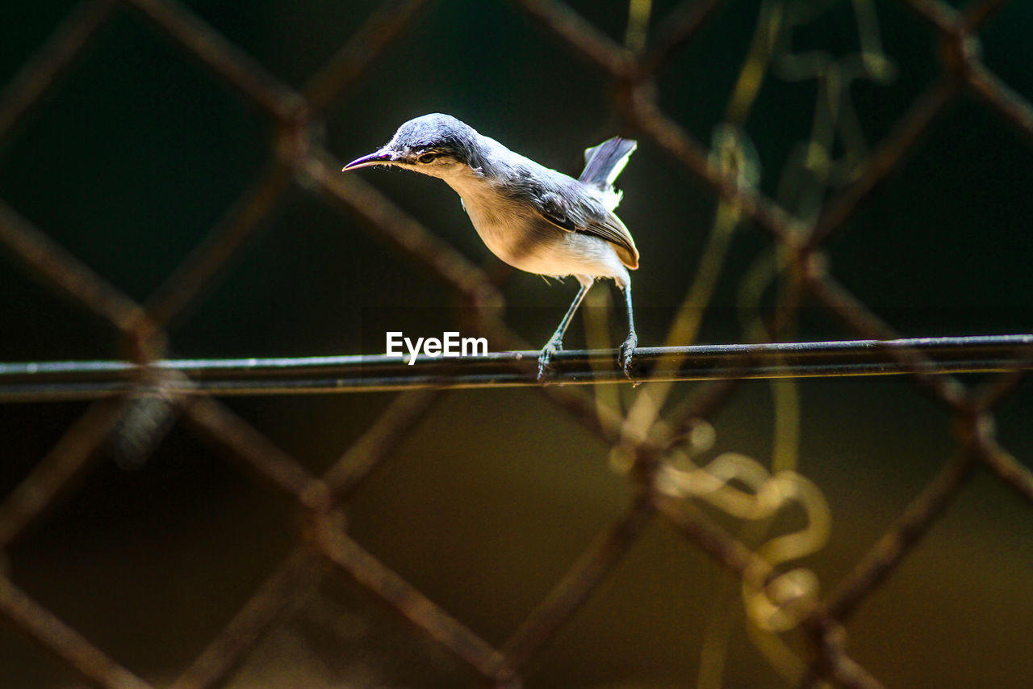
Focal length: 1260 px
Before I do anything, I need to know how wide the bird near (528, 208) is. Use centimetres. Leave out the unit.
3.7
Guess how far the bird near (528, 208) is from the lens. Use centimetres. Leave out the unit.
28.1
